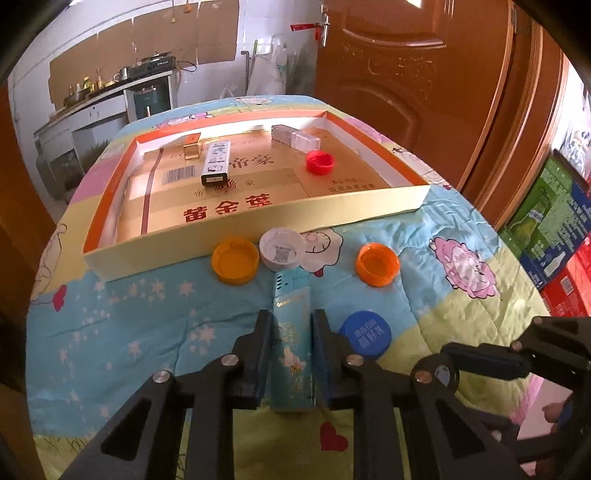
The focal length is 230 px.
Relative to the camera, the spot at pixel (x=311, y=243) sits at a depth of 6.5 inches.
The red cap at (x=320, y=161) lies at roughly 9.2 inches from the camera.
The 3D distance between the black-and-white box at (x=215, y=168) and the white cap at (x=282, y=251) comes to 4.4 inches.
The estimated distance from the blue cap at (x=365, y=334) to the red cap at (x=320, y=161) is 7.5 inches.
